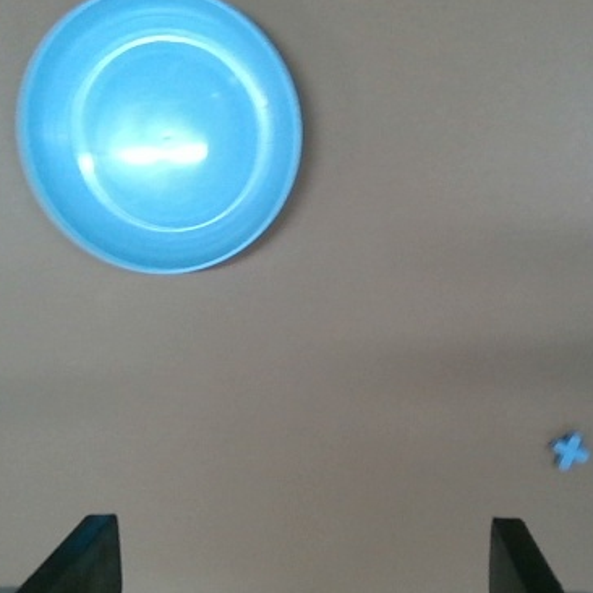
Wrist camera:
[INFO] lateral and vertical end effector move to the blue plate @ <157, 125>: left: 12.8 centimeters; up: 17.5 centimeters
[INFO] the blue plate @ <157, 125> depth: 46.2 centimeters
